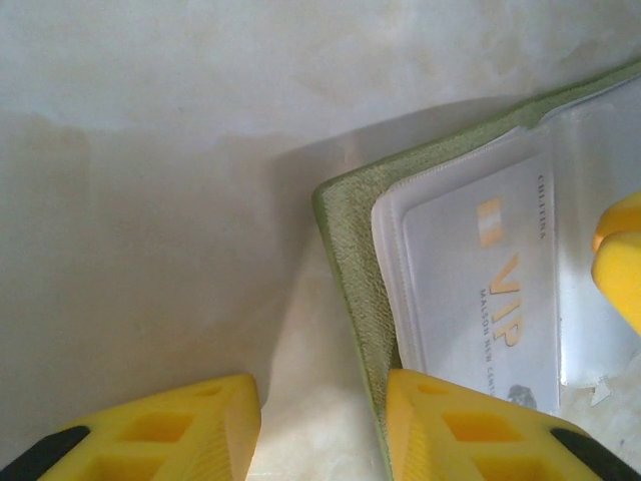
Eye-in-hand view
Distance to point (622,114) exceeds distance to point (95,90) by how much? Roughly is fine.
Around 54 millimetres
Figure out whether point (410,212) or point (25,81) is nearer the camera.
Point (25,81)
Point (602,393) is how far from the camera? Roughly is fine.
Around 173 millimetres
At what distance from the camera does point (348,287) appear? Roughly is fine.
Around 90 millimetres
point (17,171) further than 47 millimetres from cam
Yes
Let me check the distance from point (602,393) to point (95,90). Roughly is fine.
Around 217 millimetres
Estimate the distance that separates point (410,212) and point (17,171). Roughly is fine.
Around 76 millimetres
